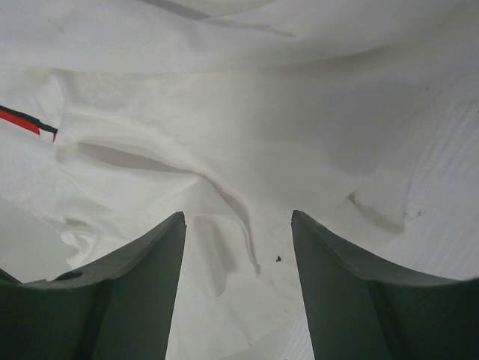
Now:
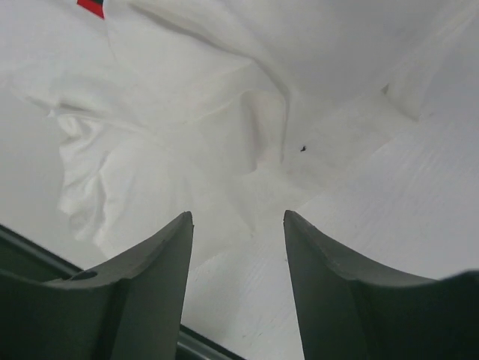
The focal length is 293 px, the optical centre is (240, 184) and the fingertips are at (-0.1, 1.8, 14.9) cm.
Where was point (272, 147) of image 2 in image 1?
[243, 259]
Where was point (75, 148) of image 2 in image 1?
[77, 260]
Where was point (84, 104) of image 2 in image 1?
[80, 219]
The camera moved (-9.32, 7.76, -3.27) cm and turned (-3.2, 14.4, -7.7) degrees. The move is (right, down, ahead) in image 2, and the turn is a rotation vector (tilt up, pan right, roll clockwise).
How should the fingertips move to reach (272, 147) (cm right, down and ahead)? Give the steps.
Same point in image 1: (243, 259)
Lens distortion: small
Without the rotation = (243, 259) rotated by (3.2, -14.4, 7.7) degrees = (159, 239)
Disparity in x = 159 - 272 = -113 px
Pixels from centre = 159 - 240 = -81 px
Depth = (focal length × move right - pixels from centre × move ahead) / disparity = (293 × (-9.32) - (-81) × (-3.27)) / (-113) = (-2730.76 - 264.87) / (-113) = -2995.63 / (-113) = 26.5 cm
Right of the camera = (x - centre x) × depth / focal length = (272 - 240) × 26.5 / 293 = 2.9 cm
Down from the camera = (y - centre y) × depth / focal length = (147 - 184) × 26.5 / 293 = -3.3 cm
From the fingertips = (right, down, depth) - fingertips = (2.9, -3.3, 26.5) - (-0.1, 1.8, 14.9) = (3.0, -5.1, 11.6) cm
Between the fingers? no
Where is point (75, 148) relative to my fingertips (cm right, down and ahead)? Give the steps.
Same point in image 1: (77, 260)
Lens distortion: small
Without the rotation = (77, 260) rotated by (3.2, -14.4, 7.7) degrees = (-45, 224)
Disparity in x = -45 - 75 = -120 px
Pixels from centre = -45 - 240 = -285 px
Depth = (focal length × move right - pixels from centre × move ahead) / disparity = (293 × (-9.32) - (-285) × (-3.27)) / (-120) = (-2730.76 - 931.95) / (-120) = -3662.71 / (-120) = 30.5 cm
Right of the camera = (x - centre x) × depth / focal length = (75 - 240) × 30.5 / 293 = -17.2 cm
Down from the camera = (y - centre y) × depth / focal length = (148 - 184) × 30.5 / 293 = -3.7 cm
From the fingertips = (right, down, depth) - fingertips = (-17.2, -3.7, 30.5) - (-0.1, 1.8, 14.9) = (-17.1, -5.5, 15.6) cm
Between the fingers? no
